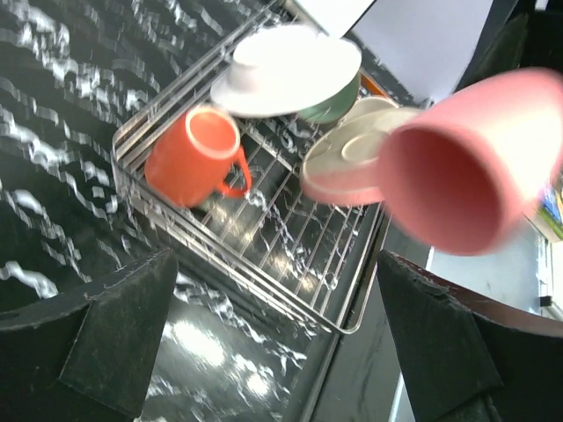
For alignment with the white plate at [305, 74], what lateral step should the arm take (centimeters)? Right: 3 cm
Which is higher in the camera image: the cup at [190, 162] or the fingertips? The cup at [190, 162]
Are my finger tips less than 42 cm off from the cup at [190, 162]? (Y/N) Y
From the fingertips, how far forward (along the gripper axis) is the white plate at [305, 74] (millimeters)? 306 mm
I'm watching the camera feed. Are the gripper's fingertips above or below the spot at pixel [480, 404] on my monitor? Above
